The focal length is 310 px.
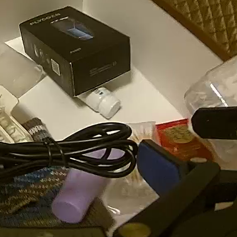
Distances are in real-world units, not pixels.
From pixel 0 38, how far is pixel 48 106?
124 millimetres

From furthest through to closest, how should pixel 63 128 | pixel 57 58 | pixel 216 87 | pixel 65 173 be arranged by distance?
pixel 63 128, pixel 57 58, pixel 65 173, pixel 216 87

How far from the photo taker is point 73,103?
359 mm

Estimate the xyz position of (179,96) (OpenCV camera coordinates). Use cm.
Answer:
(7.2, -2.4, 36.1)

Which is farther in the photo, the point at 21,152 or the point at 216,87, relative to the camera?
the point at 216,87

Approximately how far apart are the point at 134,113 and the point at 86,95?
63 millimetres

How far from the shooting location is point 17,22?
1.245ft

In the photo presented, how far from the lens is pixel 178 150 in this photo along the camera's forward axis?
0.309m

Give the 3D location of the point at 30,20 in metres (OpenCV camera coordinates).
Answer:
(-0.110, -0.125, 0.367)

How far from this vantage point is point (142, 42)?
37.2 cm

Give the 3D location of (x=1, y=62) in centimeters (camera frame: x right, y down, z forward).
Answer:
(-14.9, -7.1, 37.1)

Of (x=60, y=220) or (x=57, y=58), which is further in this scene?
(x=57, y=58)

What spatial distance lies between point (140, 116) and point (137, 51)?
0.279 feet

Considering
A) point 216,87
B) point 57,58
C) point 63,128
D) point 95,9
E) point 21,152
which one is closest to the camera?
point 21,152

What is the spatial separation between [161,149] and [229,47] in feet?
1.950

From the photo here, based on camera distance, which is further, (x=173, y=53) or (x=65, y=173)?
(x=173, y=53)

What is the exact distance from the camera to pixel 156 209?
7.7cm

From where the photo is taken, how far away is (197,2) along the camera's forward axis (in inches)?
26.21

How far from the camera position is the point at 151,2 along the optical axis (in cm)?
32.4

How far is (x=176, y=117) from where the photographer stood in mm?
371

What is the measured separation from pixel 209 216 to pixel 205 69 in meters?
0.255

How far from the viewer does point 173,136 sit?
1.063ft
